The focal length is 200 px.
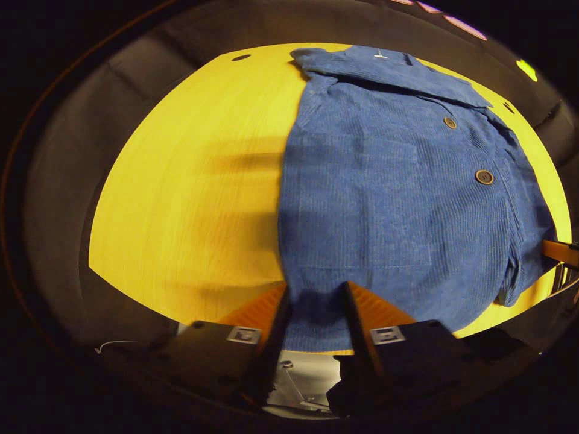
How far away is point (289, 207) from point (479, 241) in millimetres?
189

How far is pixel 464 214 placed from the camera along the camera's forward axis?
12.8 centimetres

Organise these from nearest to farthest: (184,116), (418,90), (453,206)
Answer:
(453,206) → (418,90) → (184,116)

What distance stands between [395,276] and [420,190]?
0.309 ft

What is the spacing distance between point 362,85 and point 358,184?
20.2 centimetres

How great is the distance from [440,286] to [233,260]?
0.602ft

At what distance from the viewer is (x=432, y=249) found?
0.427 feet

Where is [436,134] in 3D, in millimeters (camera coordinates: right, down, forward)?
(175, -118, 164)

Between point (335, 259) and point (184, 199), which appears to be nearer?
point (335, 259)

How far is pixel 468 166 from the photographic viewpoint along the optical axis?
139 millimetres

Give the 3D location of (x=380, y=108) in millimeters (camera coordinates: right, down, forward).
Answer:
(110, -162, 191)

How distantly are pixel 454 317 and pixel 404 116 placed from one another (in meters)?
0.270

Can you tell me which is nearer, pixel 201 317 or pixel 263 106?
pixel 201 317

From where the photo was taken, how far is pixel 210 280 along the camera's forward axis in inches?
6.24

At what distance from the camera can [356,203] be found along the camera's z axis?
15.5cm

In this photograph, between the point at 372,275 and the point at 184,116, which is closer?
the point at 372,275

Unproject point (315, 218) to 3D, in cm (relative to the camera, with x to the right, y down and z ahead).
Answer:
(2.1, 0.1, 15.6)

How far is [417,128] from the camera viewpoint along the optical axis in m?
0.172

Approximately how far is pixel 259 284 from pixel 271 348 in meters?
0.076

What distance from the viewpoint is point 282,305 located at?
0.115 meters

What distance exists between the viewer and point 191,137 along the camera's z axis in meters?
0.224

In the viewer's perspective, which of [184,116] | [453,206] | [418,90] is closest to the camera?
[453,206]

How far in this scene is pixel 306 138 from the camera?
18.4 centimetres
